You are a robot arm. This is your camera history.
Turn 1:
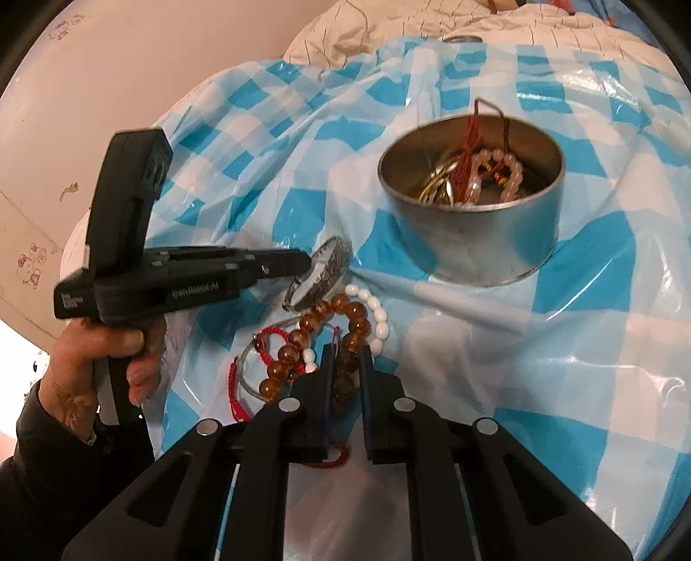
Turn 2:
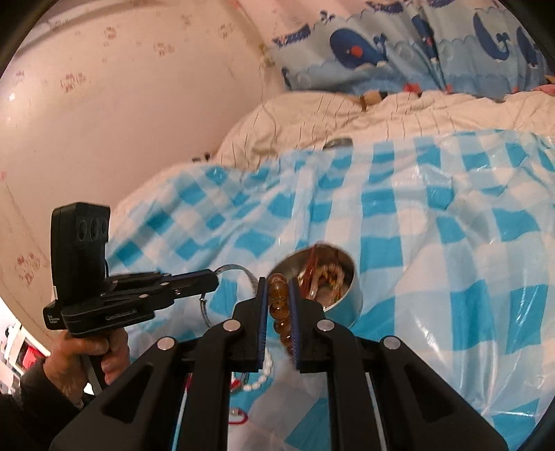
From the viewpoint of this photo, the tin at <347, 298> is 0.173 m away.
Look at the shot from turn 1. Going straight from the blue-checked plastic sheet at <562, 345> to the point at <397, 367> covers 0.081 m.
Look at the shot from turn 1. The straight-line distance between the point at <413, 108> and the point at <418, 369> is 0.256 m.
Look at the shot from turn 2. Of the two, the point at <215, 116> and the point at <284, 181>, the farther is the point at <215, 116>.
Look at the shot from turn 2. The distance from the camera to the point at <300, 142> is 0.780 m.
